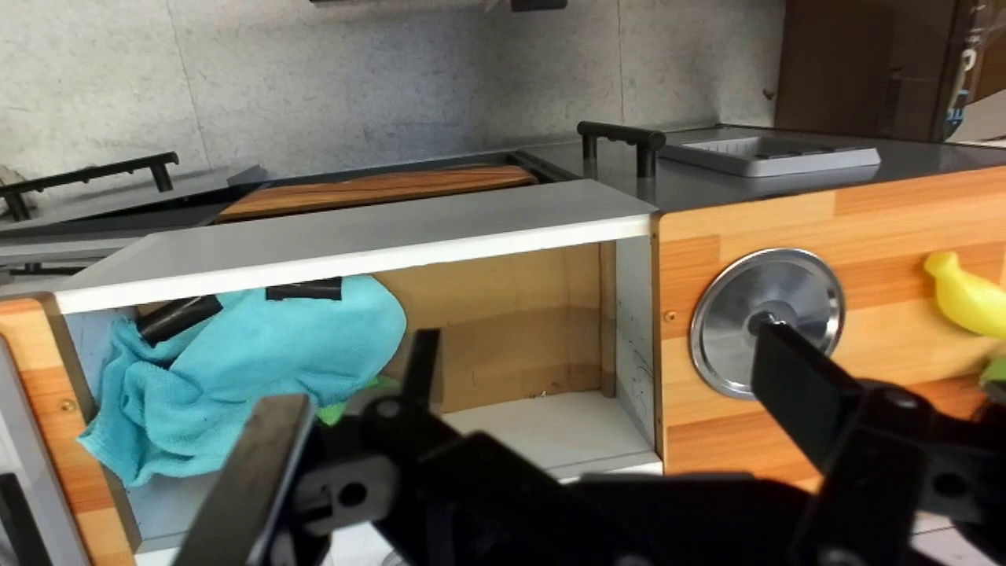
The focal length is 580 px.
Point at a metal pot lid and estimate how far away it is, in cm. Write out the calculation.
Pixel: (776, 288)
Edges: (692, 360), (836, 276)
Span in the image = sqrt((836 - 692)^2 + (360 - 276)^2) = 167 px
Actual span ≈ 9.9 cm
Depth = focal length * actual span / span in the image = 580 * 9.9 / 167 = 34.4 cm
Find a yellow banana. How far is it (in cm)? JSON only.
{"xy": [969, 295], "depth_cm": 35.8}
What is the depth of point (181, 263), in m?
0.34
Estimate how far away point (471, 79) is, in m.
0.90
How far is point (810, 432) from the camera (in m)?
0.13
